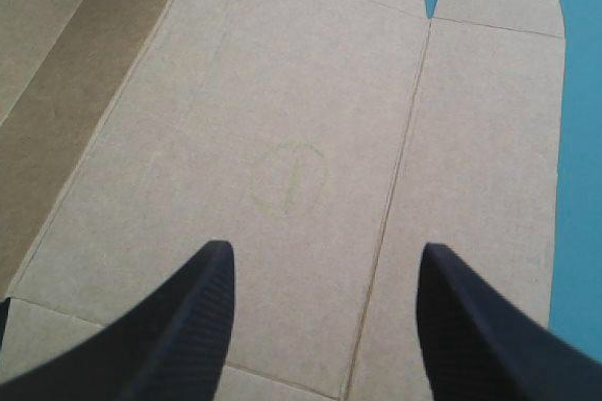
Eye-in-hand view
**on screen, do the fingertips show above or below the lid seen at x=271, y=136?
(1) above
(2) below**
(2)

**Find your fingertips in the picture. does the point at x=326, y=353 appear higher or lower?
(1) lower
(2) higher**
(1)

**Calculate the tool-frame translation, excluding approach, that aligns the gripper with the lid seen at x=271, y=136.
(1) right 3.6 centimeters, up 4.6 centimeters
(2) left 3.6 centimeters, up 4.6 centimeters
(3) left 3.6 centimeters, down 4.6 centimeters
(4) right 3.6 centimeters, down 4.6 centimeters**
(3)

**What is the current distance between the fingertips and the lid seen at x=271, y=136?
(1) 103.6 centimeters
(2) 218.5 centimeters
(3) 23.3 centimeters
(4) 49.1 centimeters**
(3)

